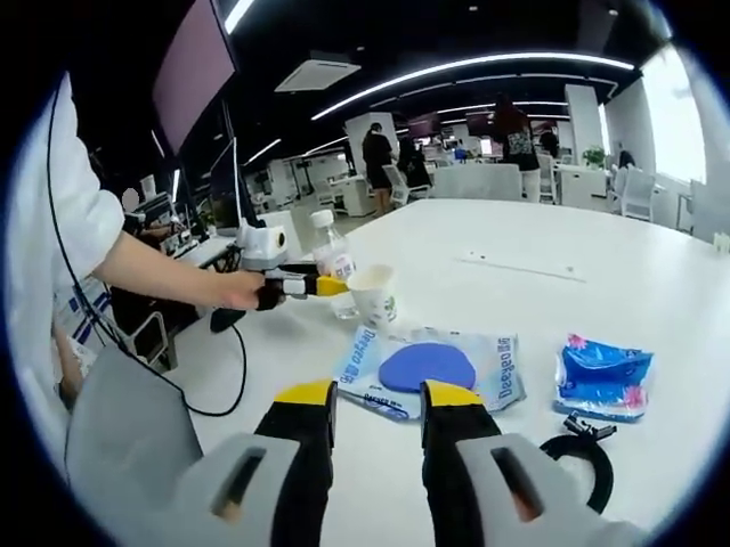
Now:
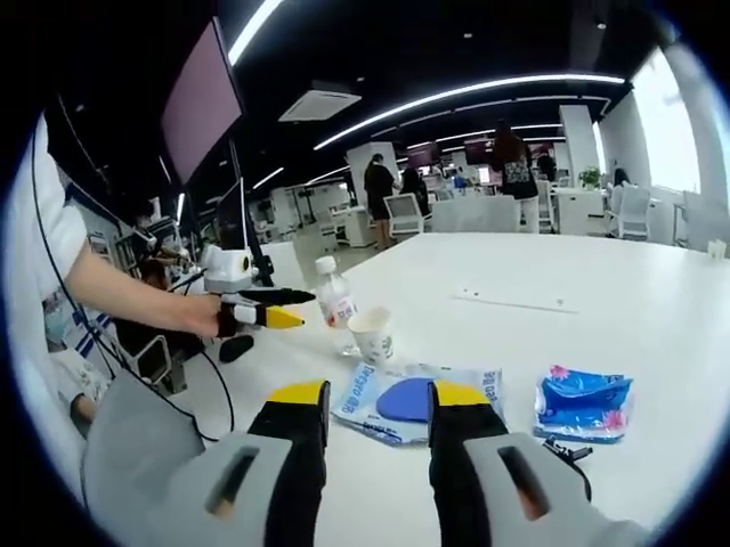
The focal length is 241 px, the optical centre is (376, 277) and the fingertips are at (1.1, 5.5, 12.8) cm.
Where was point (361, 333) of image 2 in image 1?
[360, 291]
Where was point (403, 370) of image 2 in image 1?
[407, 335]
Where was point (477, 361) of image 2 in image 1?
[488, 326]
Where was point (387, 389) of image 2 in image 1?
[390, 355]
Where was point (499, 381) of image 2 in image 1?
[515, 348]
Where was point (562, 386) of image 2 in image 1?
[582, 356]
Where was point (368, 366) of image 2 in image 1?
[369, 330]
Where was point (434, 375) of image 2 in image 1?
[441, 340]
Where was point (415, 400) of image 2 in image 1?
[422, 369]
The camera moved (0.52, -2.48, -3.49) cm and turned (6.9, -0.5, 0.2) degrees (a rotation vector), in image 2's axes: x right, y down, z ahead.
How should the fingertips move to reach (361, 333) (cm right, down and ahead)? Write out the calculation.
Same point in image 1: (360, 291)
Lens distortion: too large to triangulate
Depth by eye ≈ 33.9 cm
Right of the camera ≈ -2.2 cm
Down from the camera ≈ 8.1 cm
Offset = (right, down, depth) − fingertips = (-2.2, 8.1, 33.9) − (1.1, 5.5, 12.8) = (-3.3, 2.6, 21.1) cm
Between the fingers? no
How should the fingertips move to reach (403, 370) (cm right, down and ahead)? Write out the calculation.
Same point in image 1: (407, 335)
Lens distortion: small
Corrected for the turn = (407, 335) rotated by (-6.9, 0.5, -0.2) degrees = (411, 367)
Shift in x = 411 − 403 = 8 px, too small to triangulate
Depth by eye ≈ 34.1 cm
Right of the camera ≈ 4.1 cm
Down from the camera ≈ 14.1 cm
Offset = (right, down, depth) − fingertips = (4.1, 14.1, 34.1) − (1.1, 5.5, 12.8) = (3.0, 8.6, 21.3) cm
Between the fingers? no
